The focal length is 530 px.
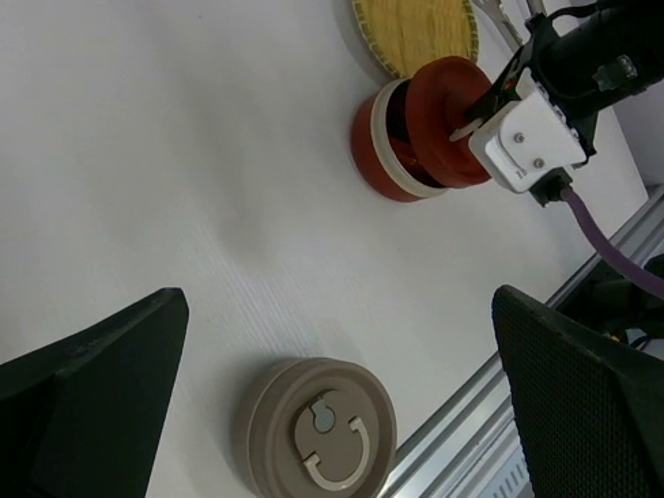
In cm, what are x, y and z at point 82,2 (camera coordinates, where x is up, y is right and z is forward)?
(18.4, -18.6, 38.6)

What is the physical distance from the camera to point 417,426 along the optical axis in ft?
1.668

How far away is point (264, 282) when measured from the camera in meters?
0.439

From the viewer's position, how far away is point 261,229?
1.456ft

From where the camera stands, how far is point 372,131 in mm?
475

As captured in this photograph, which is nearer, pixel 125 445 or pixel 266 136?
pixel 125 445

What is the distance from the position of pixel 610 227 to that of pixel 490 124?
53.0 cm

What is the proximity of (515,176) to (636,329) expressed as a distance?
0.501 metres

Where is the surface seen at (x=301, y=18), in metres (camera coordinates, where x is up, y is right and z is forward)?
(0.219, -0.029, 0.496)

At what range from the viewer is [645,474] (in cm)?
7.6

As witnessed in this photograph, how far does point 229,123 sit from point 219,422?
0.783 feet

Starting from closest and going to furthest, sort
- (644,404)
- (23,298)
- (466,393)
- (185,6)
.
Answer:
(644,404) < (23,298) < (185,6) < (466,393)

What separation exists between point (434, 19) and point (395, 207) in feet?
0.755

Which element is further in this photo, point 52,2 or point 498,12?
point 498,12

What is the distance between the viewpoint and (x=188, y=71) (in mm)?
426

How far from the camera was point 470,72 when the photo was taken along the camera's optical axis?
0.469 m

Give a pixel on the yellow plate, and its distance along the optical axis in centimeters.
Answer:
(414, 0), 57.4 centimeters

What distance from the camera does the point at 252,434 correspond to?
0.367 m
